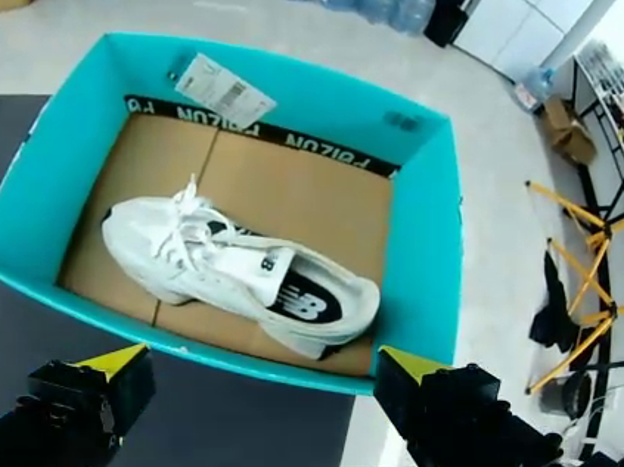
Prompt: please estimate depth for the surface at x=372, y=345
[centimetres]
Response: Estimated at 34.9 centimetres.

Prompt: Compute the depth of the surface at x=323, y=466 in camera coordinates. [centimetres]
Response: The depth is 29.5 centimetres.

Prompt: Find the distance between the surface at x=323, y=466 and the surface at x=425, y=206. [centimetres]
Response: About 32.0 centimetres.

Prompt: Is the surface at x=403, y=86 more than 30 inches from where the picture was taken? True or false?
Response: true

